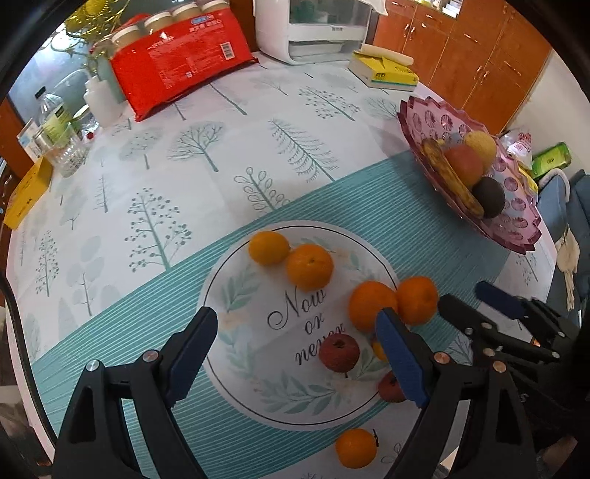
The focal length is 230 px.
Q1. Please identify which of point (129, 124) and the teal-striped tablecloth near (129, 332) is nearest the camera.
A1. teal-striped tablecloth near (129, 332)

